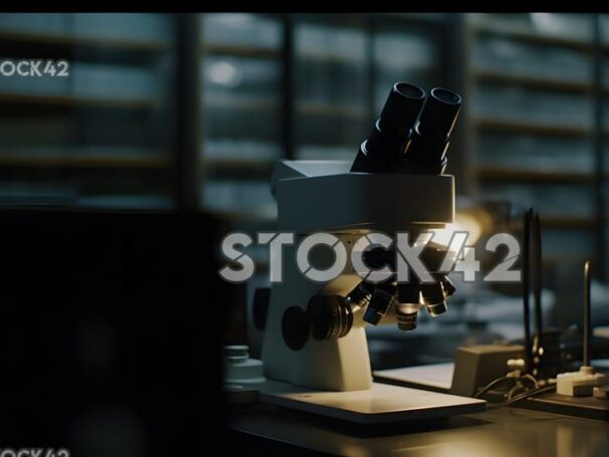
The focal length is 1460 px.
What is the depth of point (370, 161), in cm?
166.0
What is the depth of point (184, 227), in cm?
109.9
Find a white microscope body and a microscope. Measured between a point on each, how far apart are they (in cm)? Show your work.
White microscope body: at (346, 222), depth ≈ 166.5 cm
Microscope: at (353, 298), depth ≈ 172.1 cm
Difference in the image plane ≈ 8.9 cm
Depth difference = 172.1 - 166.5 = 5.6 cm
Straight-line distance = √(difference in the image plane² + depth difference²) = √(8.9² + 5.6²) = 10.5 cm
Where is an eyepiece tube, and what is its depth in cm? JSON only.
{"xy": [390, 131], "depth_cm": 163.9}
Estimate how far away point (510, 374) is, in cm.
184.3
